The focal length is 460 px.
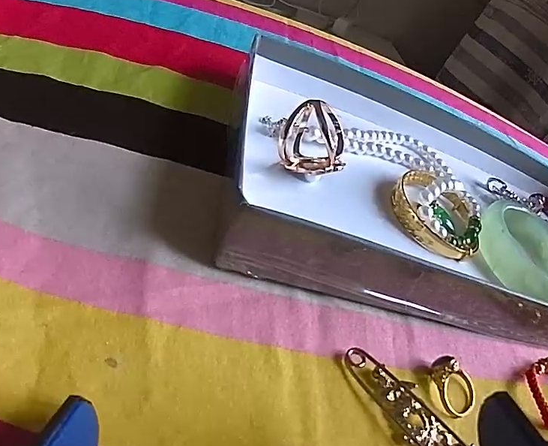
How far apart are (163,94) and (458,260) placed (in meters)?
0.182

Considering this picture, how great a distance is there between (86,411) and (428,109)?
0.288 m

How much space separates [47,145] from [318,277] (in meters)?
0.129

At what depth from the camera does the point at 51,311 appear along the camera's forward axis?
0.432 ft

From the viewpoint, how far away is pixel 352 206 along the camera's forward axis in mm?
225

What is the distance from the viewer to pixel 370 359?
0.524 ft

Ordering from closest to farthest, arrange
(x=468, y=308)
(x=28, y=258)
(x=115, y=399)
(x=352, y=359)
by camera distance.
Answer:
(x=115, y=399) < (x=28, y=258) < (x=352, y=359) < (x=468, y=308)

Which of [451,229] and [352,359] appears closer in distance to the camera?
[352,359]

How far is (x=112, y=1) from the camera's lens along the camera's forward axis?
1.059ft

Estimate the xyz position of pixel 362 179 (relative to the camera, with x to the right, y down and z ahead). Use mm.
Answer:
(48, -24, 247)

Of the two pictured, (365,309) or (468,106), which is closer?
(365,309)

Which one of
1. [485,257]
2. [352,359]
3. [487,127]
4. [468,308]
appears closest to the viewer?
[352,359]

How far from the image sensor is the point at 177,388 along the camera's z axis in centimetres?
13.0

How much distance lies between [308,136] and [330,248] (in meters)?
0.112

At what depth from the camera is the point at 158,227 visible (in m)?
0.174

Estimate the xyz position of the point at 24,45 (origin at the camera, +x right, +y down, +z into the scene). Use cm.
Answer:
(-15.1, -11.1, 23.7)

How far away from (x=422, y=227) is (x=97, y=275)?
0.506 ft

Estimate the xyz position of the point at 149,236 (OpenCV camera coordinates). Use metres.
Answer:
(-0.047, 0.004, 0.170)

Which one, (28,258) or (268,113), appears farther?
(268,113)

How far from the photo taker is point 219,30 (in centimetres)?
34.2

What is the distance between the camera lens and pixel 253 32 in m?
0.365

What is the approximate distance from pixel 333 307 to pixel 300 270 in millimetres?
23

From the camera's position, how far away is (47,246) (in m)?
0.148
